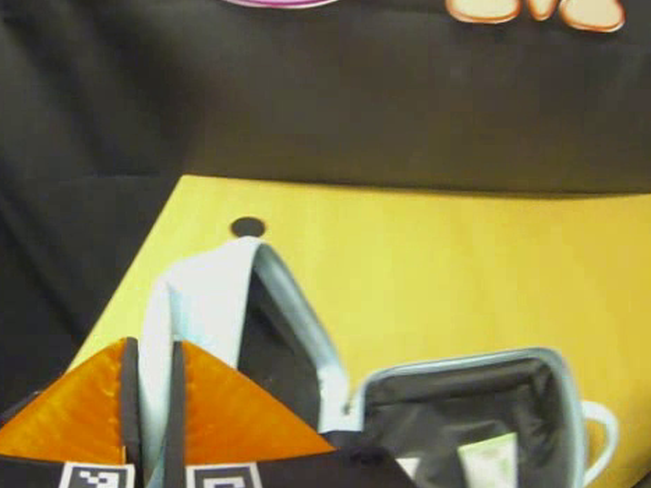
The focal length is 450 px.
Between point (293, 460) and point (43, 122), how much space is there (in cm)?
77.7

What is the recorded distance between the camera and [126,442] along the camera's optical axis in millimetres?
83

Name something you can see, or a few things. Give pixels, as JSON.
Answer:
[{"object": "white product", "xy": [491, 480]}]

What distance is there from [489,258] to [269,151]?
1.371 feet

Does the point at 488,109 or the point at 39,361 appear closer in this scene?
the point at 488,109

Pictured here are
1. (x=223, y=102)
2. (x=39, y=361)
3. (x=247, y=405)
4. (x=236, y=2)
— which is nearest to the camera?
(x=247, y=405)

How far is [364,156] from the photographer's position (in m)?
0.744

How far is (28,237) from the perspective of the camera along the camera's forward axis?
0.765m

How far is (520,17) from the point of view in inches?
21.56

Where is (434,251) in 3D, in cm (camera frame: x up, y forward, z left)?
(-1.9, 67.3, -16.8)

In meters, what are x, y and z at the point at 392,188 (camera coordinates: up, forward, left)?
(0.105, 0.795, -0.122)

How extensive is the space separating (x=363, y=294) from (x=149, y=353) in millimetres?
483

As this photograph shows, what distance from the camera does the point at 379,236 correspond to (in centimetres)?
69.0

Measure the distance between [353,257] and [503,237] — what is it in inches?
10.58

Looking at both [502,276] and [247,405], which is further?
[502,276]

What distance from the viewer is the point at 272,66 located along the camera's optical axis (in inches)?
24.01

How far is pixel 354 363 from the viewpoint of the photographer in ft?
1.663

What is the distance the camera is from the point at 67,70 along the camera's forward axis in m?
0.586
